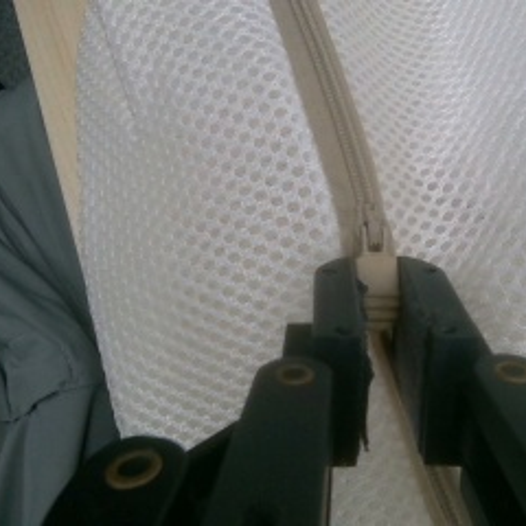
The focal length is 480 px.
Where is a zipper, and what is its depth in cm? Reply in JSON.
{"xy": [336, 126], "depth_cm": 10.2}
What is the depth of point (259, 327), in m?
0.097
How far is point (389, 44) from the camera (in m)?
0.156
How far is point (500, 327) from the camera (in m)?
0.116
